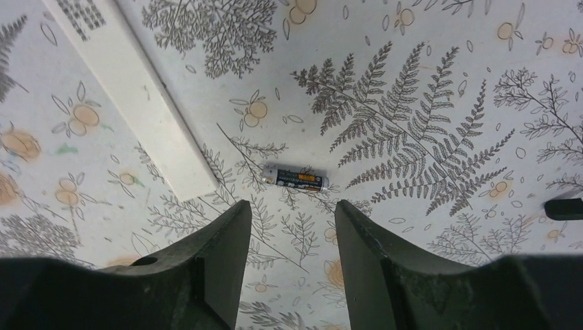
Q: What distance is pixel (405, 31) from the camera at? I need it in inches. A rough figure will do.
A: 6 inches
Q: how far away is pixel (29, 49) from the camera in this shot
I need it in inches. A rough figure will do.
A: 6 inches
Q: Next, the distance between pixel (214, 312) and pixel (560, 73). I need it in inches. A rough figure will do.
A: 9 inches
